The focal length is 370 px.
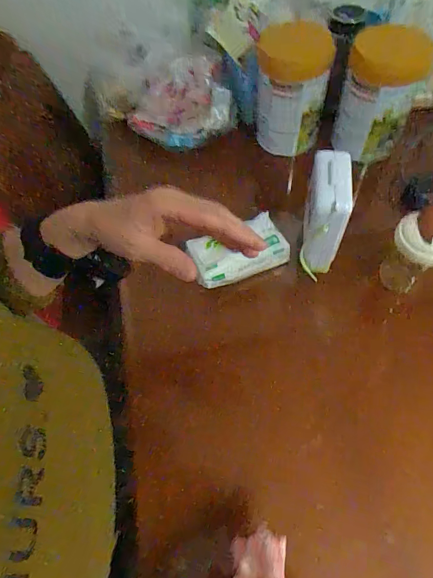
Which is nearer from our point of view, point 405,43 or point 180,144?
point 405,43

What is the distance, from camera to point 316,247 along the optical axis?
21.69 inches

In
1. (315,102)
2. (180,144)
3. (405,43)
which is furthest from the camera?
(180,144)

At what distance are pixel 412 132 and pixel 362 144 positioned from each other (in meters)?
0.09

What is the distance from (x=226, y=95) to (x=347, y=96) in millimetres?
228

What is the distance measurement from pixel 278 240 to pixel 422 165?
0.37 meters

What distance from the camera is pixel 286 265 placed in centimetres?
62.1

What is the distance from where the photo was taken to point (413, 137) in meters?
0.68

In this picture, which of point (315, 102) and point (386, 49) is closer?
point (386, 49)

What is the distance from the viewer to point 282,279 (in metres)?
0.64

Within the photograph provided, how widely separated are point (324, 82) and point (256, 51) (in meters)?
0.15

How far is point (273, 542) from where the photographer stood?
37.3 cm

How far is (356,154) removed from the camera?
0.74 metres

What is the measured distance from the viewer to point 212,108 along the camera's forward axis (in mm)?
725

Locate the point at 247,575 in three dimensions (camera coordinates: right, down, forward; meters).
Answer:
(0.029, 0.271, 0.350)

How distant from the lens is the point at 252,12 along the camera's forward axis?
698 mm

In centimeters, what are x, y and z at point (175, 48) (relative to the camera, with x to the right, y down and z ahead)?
(-8.1, -47.1, 72.5)

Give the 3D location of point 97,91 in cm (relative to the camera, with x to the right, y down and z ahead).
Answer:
(-25.6, -42.2, 79.1)

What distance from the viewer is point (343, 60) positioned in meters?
0.64

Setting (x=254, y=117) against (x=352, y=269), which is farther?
(x=254, y=117)

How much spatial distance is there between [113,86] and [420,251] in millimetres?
674

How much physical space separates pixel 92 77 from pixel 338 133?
525 mm

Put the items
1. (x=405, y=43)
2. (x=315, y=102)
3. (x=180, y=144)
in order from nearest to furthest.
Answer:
(x=405, y=43) < (x=315, y=102) < (x=180, y=144)
